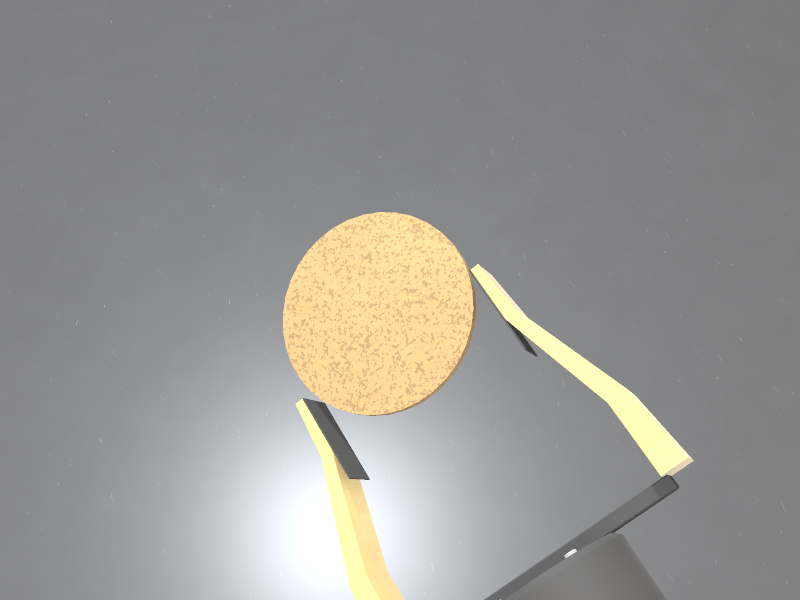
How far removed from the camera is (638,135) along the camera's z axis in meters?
1.532

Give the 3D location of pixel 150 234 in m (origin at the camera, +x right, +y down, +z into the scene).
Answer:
(-0.381, -0.100, 1.445)

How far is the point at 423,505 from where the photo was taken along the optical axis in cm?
117.4

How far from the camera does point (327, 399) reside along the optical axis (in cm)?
41.4

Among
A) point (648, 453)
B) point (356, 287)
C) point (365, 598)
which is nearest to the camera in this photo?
point (648, 453)

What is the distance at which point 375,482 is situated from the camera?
1194 millimetres

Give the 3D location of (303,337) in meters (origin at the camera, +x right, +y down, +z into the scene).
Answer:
(-0.043, 0.017, 0.425)

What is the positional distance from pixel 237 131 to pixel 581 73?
1.948 ft

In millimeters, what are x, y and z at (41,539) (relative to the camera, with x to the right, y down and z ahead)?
(-442, 295, 1165)

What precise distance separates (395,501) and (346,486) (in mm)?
799

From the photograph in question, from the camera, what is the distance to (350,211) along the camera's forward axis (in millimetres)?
1458

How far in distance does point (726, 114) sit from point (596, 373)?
131.8 centimetres

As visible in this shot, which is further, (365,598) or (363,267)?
(363,267)

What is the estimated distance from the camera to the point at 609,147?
1.519 meters

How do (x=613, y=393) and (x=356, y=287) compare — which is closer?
(x=613, y=393)

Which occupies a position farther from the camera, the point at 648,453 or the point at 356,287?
the point at 356,287

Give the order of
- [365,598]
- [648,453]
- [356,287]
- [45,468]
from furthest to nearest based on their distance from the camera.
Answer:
1. [45,468]
2. [356,287]
3. [365,598]
4. [648,453]

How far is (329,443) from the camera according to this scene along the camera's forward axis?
0.401 metres

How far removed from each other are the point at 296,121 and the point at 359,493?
1.240 metres

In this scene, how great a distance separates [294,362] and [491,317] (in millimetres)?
928

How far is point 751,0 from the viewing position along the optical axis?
1.721 metres

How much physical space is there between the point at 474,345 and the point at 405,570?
33.1 cm

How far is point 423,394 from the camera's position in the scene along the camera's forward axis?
0.399 metres
